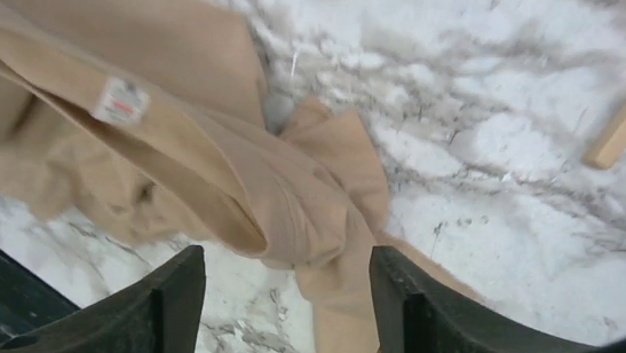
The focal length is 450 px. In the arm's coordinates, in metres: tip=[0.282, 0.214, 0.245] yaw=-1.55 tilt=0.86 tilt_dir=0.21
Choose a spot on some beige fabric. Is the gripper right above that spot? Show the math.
Beige fabric: pixel (36, 42)
Where the gripper would land: (339, 216)
Gap right in the picture ≈ -0.150 m
Gap up in the picture ≈ 0.095 m
Picture right, in the arm's axes = (cos(yaw), sin(yaw)) = (cos(-1.55), sin(-1.55)) = (0.021, -1.000)
Picture up, in the arm's axes = (-sin(yaw), cos(yaw)) = (1.000, 0.021)
Move = gap right × picture right + gap up × picture up = -0.150 × (0.021, -1.000) + 0.095 × (1.000, 0.021) = (0.092, 0.152) m
New position = tip + move = (0.282, 0.214) + (0.092, 0.152) = (0.374, 0.366) m
Length of the move = √(0.092² + 0.152²) = 0.178 m
Lined up (within 0.02 m)? 0.178 ≥ 0.02, so no
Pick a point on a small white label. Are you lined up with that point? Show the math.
Small white label: pixel (125, 102)
Where the gripper would land: (339, 216)
Gap right in the picture ≈ -0.122 m
Gap up in the picture ≈ 0.070 m
Picture right, in the arm's axes = (cos(yaw), sin(yaw)) = (cos(-1.55), sin(-1.55)) = (0.021, -1.000)
Picture up, in the arm's axes = (-sin(yaw), cos(yaw)) = (1.000, 0.021)
Move = gap right × picture right + gap up × picture up = -0.122 × (0.021, -1.000) + 0.070 × (1.000, 0.021) = (0.067, 0.123) m
New position = tip + move = (0.282, 0.214) + (0.067, 0.123) = (0.349, 0.337) m
Length of the move = √(0.067² + 0.123²) = 0.140 m
Lined up (within 0.02 m)? 0.140 ≥ 0.02, so no
